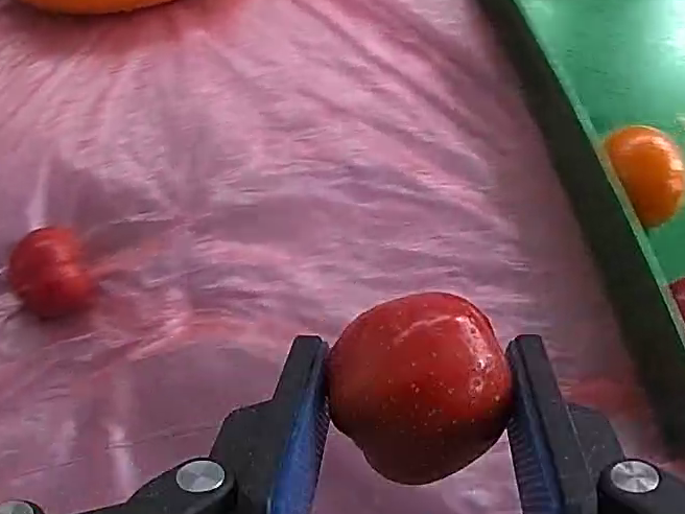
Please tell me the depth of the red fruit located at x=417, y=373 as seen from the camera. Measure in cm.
Close to 9.8cm.

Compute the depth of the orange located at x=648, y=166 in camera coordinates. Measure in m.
Estimated at 0.236m.

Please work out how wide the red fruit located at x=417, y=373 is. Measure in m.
Something like 0.031m.

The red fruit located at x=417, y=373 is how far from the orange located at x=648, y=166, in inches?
Somewhere around 6.7in.

